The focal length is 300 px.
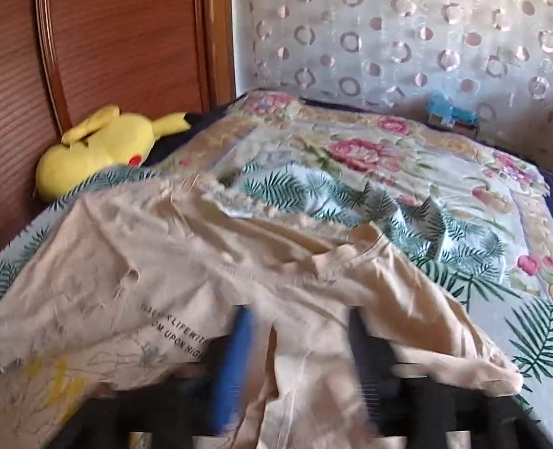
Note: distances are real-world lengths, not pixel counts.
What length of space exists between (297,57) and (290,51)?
6.6 cm

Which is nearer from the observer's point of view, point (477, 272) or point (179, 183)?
point (179, 183)

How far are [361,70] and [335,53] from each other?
0.200 meters

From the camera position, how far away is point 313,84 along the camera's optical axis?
1.880 metres

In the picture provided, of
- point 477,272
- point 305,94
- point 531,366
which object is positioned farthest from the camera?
point 305,94

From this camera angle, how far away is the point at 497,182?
0.844 m

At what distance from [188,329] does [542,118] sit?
6.679ft

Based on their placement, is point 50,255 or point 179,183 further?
point 179,183

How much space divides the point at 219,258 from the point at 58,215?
27.4 centimetres

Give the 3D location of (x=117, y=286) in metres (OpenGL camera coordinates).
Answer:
(-0.145, -0.054, -0.242)

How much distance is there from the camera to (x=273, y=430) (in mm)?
153

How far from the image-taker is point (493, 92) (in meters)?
1.308

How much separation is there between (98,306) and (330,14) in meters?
1.947

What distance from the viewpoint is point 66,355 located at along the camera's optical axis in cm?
18.6

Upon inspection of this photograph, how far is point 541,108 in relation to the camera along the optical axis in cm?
115.4

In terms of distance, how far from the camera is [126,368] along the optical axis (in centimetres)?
18.3

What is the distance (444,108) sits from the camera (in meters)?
1.461

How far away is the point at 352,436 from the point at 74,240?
1.091ft

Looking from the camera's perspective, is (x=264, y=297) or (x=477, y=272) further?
(x=477, y=272)

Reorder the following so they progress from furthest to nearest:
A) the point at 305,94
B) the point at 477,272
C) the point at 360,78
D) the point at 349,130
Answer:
the point at 305,94, the point at 360,78, the point at 349,130, the point at 477,272

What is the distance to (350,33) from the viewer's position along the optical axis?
1.551 metres

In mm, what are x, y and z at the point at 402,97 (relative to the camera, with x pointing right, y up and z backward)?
(773, 804, -1649)

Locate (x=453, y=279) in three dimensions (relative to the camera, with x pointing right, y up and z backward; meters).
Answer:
(0.157, -0.048, -0.232)
